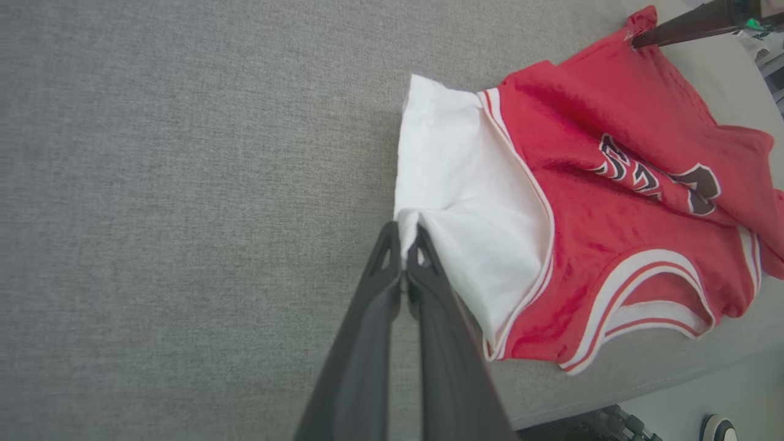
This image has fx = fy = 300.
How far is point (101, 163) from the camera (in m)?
0.13
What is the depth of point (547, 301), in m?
0.18
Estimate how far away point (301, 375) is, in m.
0.14
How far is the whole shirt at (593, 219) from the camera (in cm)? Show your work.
True span ≈ 19.8 cm
Edges: (547, 61), (626, 332)
Span in the image = √((626 − 547)² + (332 − 61)²) = 282 px
Distance = focal length × true span ÷ span in the image = 300 × 19.8 ÷ 282 = 21.1 cm
